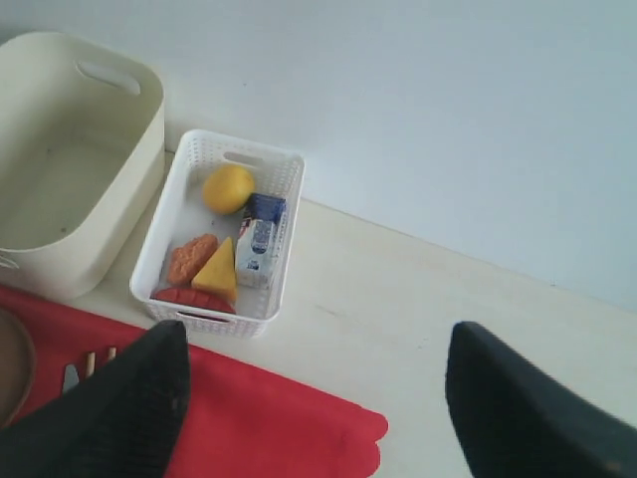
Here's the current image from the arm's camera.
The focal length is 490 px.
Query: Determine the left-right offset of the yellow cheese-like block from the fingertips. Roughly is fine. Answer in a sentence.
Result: Measured sideways from the fingers, the position of the yellow cheese-like block is 109 mm to the left.
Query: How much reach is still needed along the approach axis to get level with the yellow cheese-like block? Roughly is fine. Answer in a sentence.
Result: The forward distance from the fingertips along the gripper's pointing direction to the yellow cheese-like block is 388 mm.
